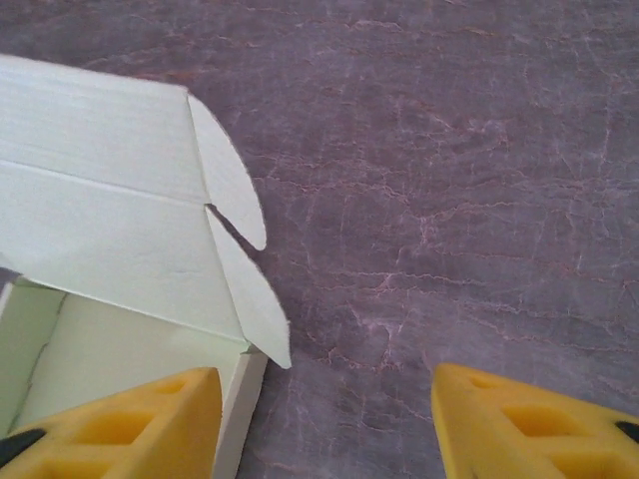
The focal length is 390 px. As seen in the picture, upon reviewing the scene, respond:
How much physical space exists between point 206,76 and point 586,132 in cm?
29.4

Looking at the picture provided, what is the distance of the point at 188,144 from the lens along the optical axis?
0.350 ft

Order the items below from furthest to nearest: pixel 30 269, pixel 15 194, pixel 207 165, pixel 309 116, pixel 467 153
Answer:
1. pixel 309 116
2. pixel 467 153
3. pixel 30 269
4. pixel 15 194
5. pixel 207 165

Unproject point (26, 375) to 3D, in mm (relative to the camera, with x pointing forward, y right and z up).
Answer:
(249, -191, -90)

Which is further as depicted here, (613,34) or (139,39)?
(139,39)

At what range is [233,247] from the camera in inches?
5.25

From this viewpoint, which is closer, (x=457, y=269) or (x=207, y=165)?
(x=207, y=165)

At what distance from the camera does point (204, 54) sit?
1.124ft

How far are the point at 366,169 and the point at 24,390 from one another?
0.269 meters

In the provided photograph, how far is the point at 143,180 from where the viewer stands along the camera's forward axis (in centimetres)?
12.4

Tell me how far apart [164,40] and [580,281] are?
1.267 feet

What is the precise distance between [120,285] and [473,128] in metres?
0.242

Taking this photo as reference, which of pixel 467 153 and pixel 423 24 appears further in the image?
pixel 423 24

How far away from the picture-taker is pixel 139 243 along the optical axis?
6.12 inches

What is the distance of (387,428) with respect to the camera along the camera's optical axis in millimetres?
220

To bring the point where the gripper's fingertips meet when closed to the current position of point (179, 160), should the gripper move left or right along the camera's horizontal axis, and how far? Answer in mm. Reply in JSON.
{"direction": "left", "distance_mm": 42}

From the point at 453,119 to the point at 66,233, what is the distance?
0.246m

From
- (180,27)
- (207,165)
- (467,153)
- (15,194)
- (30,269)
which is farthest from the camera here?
(180,27)

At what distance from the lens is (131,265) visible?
0.171 metres

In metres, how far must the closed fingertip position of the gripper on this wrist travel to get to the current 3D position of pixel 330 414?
0.151

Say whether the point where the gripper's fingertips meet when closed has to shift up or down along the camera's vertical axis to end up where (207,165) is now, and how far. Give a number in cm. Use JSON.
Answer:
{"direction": "up", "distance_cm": 5.5}

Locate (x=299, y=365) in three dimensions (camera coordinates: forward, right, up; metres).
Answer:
(0.240, -0.015, -0.080)

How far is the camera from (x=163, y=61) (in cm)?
34.9

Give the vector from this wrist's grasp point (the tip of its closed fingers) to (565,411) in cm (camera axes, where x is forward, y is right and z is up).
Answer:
(-2.5, 4.2, 0.4)

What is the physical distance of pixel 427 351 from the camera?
9.04 inches

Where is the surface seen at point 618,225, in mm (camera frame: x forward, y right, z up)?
(234, 178, 7)

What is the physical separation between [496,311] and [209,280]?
167mm
